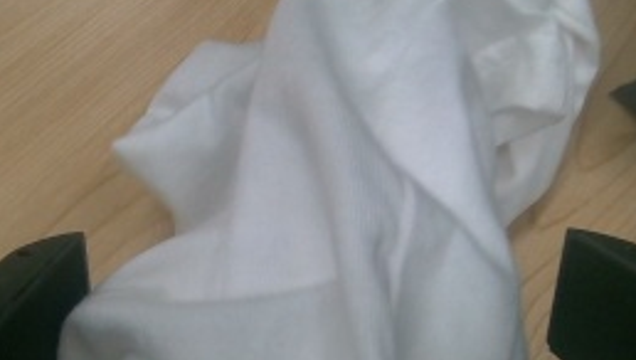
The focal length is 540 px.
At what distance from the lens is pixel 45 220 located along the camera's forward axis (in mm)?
183

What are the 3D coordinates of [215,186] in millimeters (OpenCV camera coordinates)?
(-30, 2, 152)

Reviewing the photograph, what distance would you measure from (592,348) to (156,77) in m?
0.178

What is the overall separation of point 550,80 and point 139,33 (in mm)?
160

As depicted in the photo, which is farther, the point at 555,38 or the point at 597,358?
the point at 555,38

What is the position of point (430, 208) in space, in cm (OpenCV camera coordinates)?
(2.1, 0.6, 10.6)

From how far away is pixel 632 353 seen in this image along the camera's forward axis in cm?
8.1

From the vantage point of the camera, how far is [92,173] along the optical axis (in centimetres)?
19.2

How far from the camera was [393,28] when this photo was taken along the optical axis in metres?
0.134

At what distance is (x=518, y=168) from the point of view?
166 millimetres

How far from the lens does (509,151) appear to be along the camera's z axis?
165mm

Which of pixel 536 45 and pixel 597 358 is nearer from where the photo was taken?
pixel 597 358

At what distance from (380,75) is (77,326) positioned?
0.274ft

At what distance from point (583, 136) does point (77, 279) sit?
0.580 feet

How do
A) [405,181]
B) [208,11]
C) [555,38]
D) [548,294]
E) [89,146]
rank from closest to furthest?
[405,181], [555,38], [548,294], [89,146], [208,11]

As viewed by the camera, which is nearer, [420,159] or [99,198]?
[420,159]

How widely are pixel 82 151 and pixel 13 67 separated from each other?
5.7cm

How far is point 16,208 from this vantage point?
18.5cm

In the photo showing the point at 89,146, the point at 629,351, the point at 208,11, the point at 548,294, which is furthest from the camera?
the point at 208,11

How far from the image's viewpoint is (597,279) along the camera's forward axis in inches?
3.49

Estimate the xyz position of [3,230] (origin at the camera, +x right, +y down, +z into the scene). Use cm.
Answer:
(-11.3, 1.8, 18.0)

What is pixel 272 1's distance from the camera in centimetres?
23.1

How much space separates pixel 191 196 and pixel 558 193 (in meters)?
0.122
